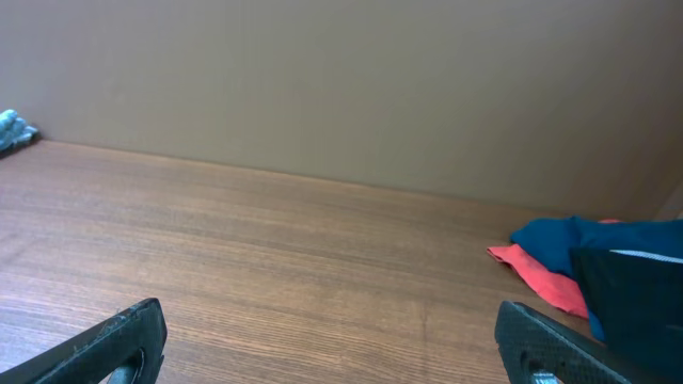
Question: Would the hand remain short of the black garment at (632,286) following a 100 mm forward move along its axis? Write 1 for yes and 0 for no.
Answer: 1

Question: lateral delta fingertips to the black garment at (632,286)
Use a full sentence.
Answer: Lining my fingers up with the black garment at (632,286) takes a sideways move of 30.0 cm right.

